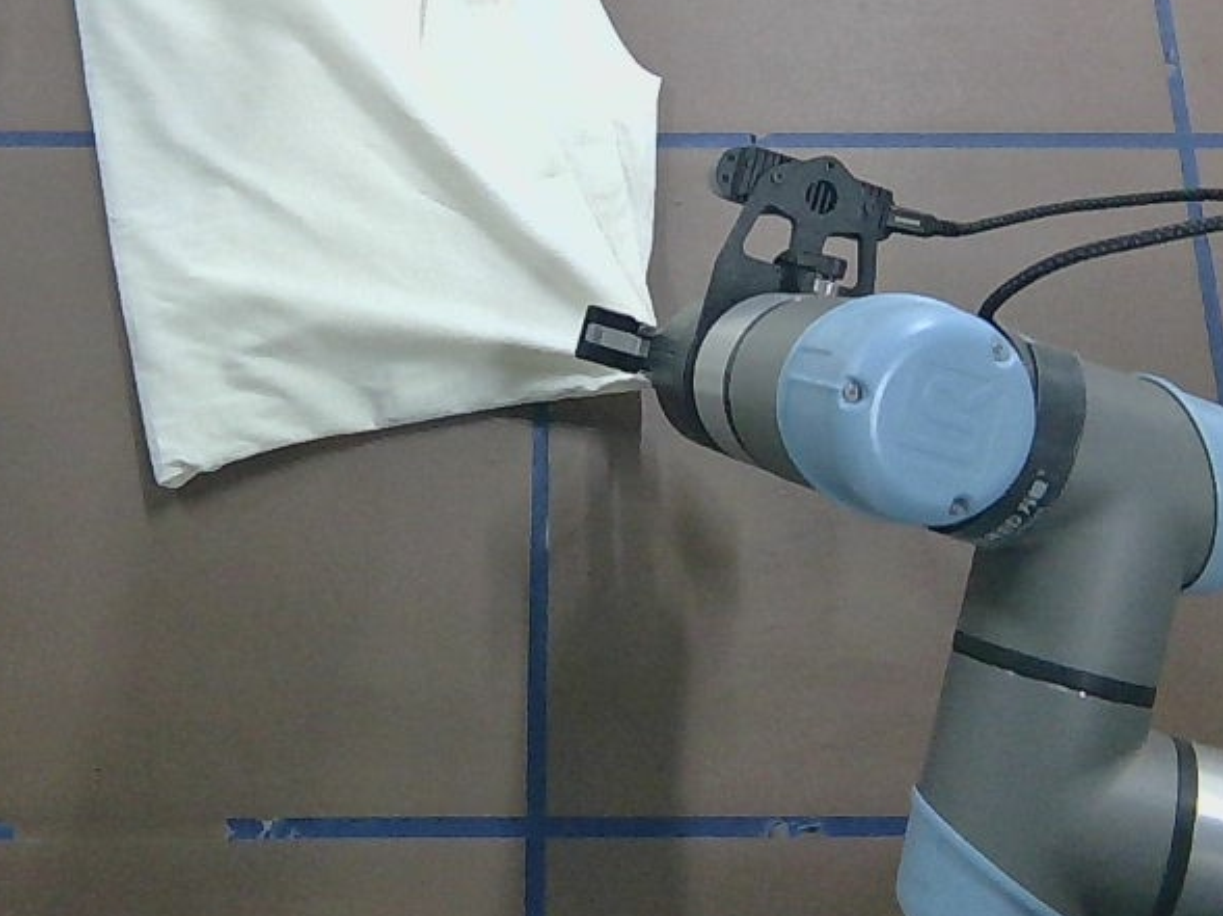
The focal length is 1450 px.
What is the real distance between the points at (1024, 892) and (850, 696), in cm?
27.5
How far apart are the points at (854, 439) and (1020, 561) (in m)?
0.104
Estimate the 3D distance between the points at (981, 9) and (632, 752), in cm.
51.5
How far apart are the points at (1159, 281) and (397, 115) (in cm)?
46.7
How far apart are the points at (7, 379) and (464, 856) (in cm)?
37.4
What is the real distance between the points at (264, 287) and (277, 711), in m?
0.233
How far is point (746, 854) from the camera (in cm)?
75.5
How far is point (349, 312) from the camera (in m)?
0.819
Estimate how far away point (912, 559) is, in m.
0.812
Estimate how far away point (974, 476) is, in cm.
48.6
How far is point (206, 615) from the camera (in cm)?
79.4
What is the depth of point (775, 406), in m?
0.531
